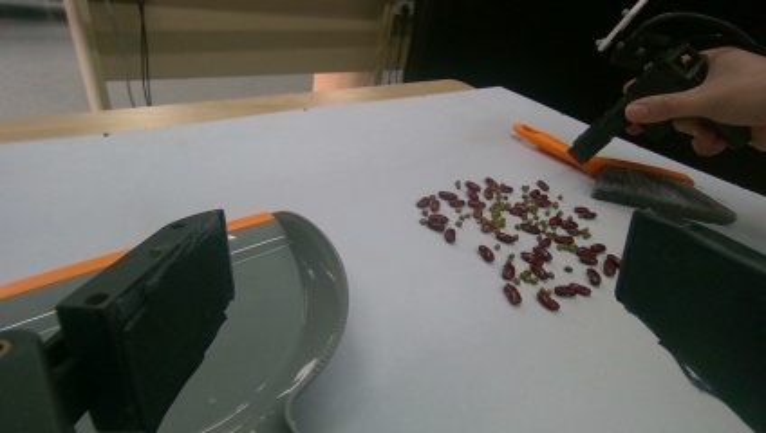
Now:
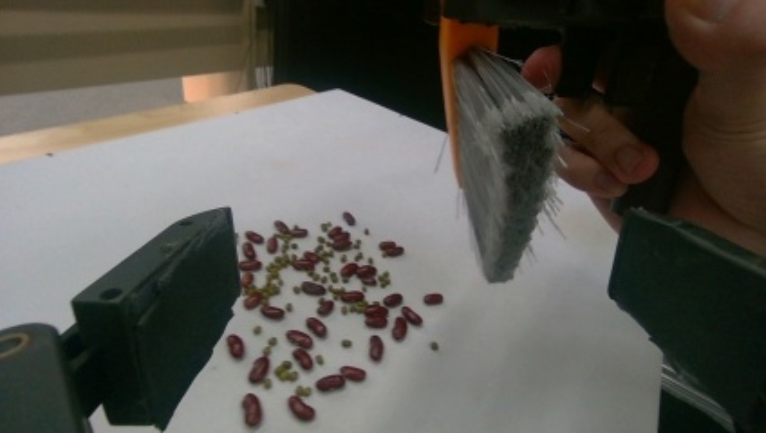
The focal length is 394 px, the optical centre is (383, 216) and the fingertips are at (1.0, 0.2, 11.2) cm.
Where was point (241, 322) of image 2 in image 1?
[483, 239]
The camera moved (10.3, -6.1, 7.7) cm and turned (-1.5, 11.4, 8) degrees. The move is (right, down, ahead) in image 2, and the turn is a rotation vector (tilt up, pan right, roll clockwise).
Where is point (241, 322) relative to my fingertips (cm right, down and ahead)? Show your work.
In image 1: (483, 239)
Lens distortion: small
Corrected for the turn = (483, 239) rotated by (1.5, -11.4, -8) degrees = (404, 220)
Parallax in x = 404 - 241 = 163 px
Pixels from centre = 404 - 383 = 21 px
Depth = (focal length * move right - pixels from centre * move ahead) / parallax = (394 * 10.3 - 21 * 7.7) / 163 = (4058.2 - 161.7) / 163 = 3896.5 / 163 = 23.9 cm
Right of the camera = (x - centre x) * depth / focal length = (241 - 383) * 23.9 / 394 = -8.6 cm
Down from the camera = (y - centre y) * depth / focal length = (322 - 216) * 23.9 / 394 = 6.4 cm
Offset = (right, down, depth) - fingertips = (-8.6, 6.4, 23.9) - (1.0, 0.2, 11.2) = (-9.6, 6.2, 12.7) cm
Is that point where the fingertips would close? no
